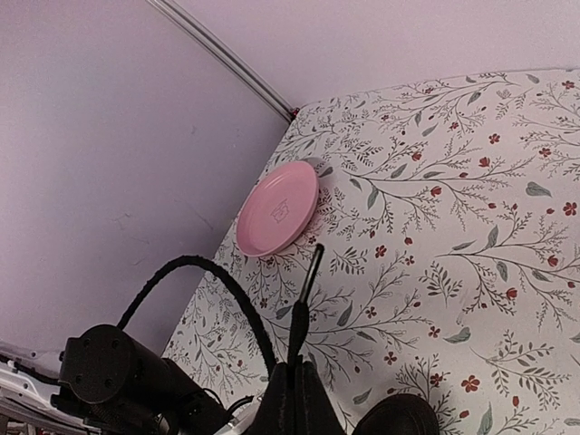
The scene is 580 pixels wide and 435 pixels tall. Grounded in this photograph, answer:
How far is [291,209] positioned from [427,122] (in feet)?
0.897

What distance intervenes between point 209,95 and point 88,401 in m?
0.680

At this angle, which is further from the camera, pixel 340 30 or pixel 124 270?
pixel 124 270

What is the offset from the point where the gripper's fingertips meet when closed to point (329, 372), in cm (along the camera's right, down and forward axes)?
(4.4, 13.4, 24.0)

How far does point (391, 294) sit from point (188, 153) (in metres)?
0.542

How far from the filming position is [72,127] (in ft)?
1.665

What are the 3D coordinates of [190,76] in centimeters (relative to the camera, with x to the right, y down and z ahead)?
(-23.4, -32.4, 64.5)

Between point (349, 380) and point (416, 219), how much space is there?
20.8 cm

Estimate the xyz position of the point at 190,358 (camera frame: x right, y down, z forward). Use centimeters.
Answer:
(-19.3, 27.3, 53.1)

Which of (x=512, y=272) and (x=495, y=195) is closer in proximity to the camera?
(x=512, y=272)

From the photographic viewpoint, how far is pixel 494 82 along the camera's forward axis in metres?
0.368

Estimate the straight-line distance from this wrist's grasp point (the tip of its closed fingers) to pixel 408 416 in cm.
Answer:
19.0

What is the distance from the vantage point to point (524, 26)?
0.911ft

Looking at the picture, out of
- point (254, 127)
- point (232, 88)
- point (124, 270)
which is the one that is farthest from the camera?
point (254, 127)

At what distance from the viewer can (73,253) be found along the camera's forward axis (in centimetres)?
54.3

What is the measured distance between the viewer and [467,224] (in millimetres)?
310

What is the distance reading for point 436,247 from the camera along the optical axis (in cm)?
32.4

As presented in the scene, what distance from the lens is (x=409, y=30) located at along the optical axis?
0.402 meters

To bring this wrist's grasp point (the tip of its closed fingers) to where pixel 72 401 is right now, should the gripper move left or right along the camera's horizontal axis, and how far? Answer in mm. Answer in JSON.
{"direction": "left", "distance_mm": 197}

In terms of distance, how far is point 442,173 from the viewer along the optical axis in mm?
367

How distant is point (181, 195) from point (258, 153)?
22.8 cm

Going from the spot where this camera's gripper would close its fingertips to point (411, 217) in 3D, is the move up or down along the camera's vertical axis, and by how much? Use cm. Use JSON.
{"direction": "up", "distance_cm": 5.0}

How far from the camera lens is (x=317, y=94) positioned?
0.687 metres

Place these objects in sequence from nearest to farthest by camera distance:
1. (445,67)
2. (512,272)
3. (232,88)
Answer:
(512,272), (445,67), (232,88)

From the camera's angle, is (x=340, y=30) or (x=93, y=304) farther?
(x=93, y=304)

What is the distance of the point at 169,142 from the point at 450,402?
0.683 meters

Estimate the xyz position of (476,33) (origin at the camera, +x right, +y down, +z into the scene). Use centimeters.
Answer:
(26.7, -26.4, 33.8)
